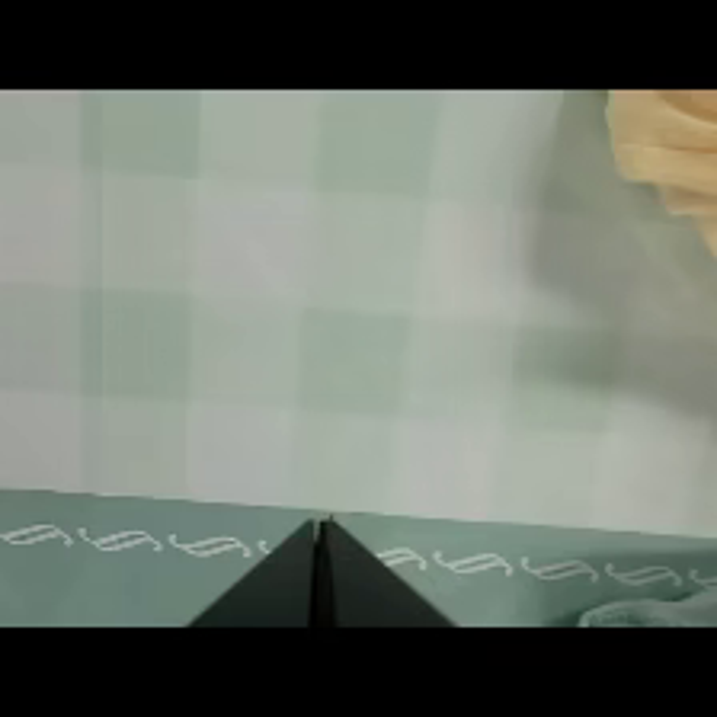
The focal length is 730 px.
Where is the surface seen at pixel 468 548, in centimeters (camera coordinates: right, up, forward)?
(6.8, -6.5, 31.7)

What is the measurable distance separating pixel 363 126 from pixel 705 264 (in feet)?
0.465

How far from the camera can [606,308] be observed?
0.287 m

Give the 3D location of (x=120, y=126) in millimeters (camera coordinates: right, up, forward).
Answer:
(-67, 96, 259)

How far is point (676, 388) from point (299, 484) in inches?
6.23

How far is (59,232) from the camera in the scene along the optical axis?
26.8 centimetres

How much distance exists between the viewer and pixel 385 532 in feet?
1.027

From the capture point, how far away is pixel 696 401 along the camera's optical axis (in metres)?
0.299

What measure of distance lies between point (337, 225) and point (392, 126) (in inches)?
1.56

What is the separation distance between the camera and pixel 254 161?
0.868ft

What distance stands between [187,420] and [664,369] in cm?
19.2

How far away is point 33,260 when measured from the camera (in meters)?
0.271

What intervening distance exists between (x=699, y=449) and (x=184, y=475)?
214 millimetres

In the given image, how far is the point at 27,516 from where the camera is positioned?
30.5cm

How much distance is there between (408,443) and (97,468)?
0.418 ft

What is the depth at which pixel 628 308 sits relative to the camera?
28.7 cm

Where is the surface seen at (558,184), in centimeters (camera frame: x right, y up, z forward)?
(9.2, 8.0, 27.4)

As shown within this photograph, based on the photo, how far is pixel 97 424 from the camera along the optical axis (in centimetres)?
29.4
